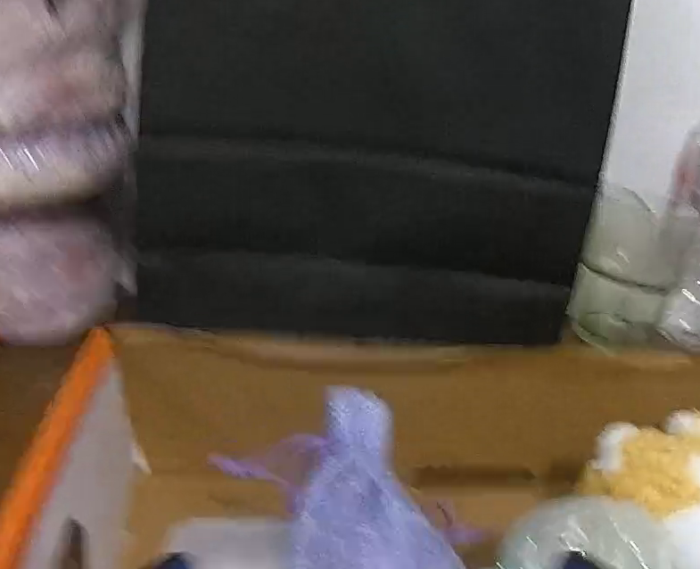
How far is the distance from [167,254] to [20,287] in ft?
0.341

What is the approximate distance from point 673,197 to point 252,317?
1.072 feet

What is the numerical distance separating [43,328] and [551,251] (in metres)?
0.310

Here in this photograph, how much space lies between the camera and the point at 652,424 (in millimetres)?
295

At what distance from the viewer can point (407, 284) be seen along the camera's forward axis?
37.4cm

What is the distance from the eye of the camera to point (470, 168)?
0.351 metres

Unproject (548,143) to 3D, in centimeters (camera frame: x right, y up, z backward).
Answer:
(10.5, 7.8, -34.2)

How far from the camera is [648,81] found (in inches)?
17.38

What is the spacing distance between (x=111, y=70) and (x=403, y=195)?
185mm

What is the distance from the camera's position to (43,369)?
1.191 ft

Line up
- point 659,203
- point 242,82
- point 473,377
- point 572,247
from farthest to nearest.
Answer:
1. point 659,203
2. point 572,247
3. point 242,82
4. point 473,377

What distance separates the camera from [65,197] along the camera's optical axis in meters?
0.369

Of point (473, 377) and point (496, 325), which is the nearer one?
point (473, 377)

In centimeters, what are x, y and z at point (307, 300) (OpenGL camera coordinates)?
(-2.4, -0.9, -37.6)

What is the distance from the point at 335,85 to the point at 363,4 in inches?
1.80

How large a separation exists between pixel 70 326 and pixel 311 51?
225mm

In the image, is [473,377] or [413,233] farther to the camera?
[413,233]

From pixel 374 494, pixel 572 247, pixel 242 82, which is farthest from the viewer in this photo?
pixel 572 247

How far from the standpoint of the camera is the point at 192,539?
0.647ft

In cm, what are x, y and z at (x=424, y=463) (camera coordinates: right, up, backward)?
(3.4, -8.0, -29.2)

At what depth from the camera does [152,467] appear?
280 millimetres

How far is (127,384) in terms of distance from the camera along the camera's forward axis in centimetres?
26.3

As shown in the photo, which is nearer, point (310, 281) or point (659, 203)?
point (310, 281)
